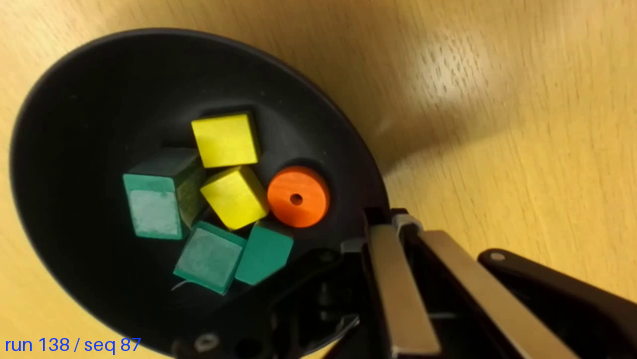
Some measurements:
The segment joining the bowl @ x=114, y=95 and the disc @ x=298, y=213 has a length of 0.111 m.
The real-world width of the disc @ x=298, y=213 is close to 0.037 m.
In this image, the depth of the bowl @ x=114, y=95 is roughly 0.174 m.
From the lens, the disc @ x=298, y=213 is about 0.213 m away.
